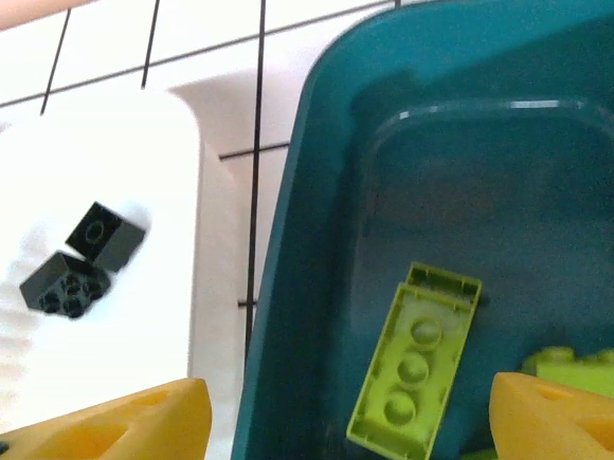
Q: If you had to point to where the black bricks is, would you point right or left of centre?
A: left
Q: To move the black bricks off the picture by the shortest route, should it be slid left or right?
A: left
